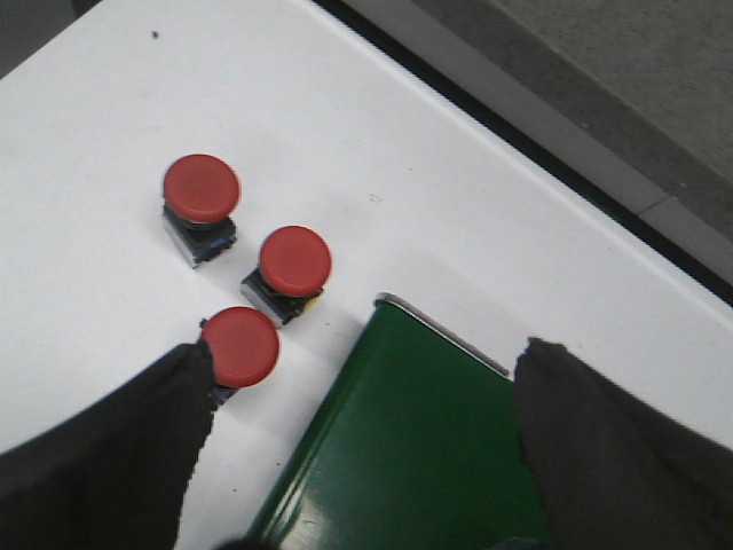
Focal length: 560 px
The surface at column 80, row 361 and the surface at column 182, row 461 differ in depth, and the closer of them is the surface at column 182, row 461.
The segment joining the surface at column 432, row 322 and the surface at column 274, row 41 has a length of 25.1 cm.
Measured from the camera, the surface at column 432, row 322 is 30.4 cm away.
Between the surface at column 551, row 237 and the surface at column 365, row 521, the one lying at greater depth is the surface at column 551, row 237.
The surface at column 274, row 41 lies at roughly 42.3 cm from the camera.
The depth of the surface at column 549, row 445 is 10.3 cm.
